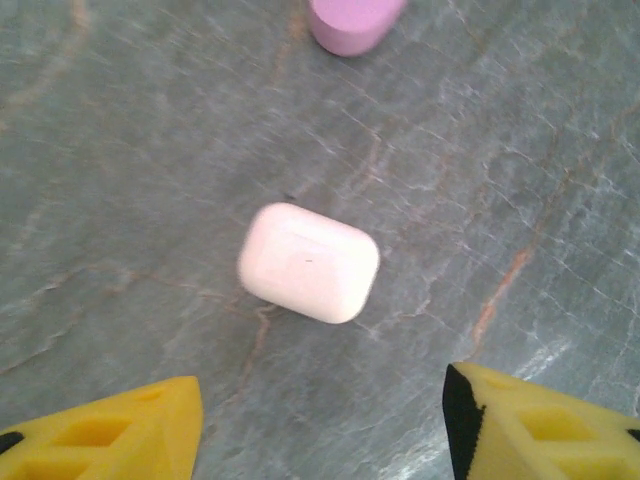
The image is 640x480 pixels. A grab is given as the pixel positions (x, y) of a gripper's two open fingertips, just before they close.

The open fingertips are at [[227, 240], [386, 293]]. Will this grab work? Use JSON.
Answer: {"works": true}

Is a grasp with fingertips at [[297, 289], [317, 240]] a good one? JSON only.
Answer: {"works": false, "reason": "too_narrow"}

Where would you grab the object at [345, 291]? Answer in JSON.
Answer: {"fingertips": [[282, 332], [331, 199]]}

